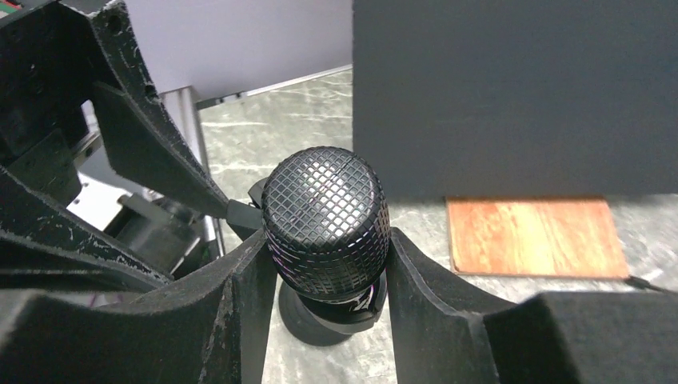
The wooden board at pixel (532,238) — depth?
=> 455 mm
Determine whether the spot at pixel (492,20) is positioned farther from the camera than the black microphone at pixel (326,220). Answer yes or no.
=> Yes
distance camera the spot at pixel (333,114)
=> 560 mm
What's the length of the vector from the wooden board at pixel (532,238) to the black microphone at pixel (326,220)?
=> 441 mm
